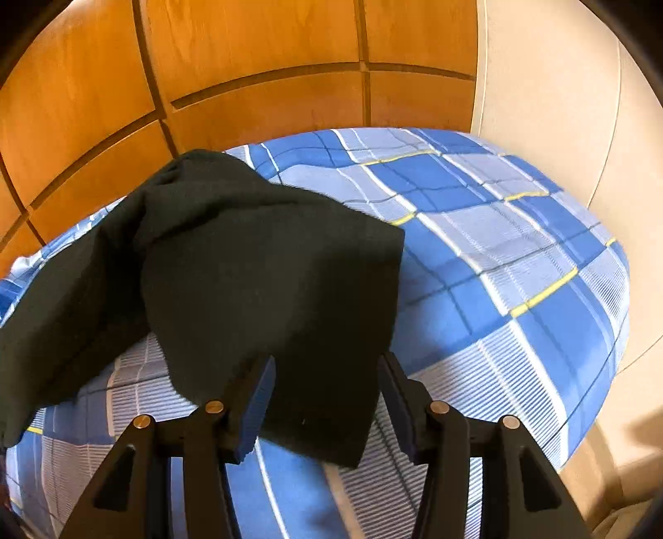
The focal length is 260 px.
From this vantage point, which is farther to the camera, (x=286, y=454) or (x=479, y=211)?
(x=479, y=211)

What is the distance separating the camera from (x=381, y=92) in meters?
0.40

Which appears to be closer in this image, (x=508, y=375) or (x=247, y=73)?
(x=508, y=375)

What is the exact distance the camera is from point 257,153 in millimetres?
366

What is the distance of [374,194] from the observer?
277 mm

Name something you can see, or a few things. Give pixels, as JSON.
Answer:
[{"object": "black pants", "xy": [269, 265]}]

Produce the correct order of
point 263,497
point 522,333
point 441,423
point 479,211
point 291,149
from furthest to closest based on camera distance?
point 291,149 > point 479,211 > point 522,333 > point 263,497 > point 441,423

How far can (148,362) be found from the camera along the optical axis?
171 millimetres

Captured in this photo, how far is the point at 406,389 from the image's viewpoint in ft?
0.28

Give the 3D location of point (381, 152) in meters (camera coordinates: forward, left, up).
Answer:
(0.348, -0.077, 0.203)

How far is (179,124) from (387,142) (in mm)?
356

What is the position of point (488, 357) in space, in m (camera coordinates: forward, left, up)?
(0.153, -0.113, -0.051)

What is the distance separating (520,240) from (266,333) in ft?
0.89

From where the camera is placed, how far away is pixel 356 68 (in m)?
0.35

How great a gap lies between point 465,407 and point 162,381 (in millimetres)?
220

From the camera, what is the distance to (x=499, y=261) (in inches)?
8.13

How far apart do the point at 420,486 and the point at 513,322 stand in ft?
0.47

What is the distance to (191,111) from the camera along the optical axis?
0.996 ft
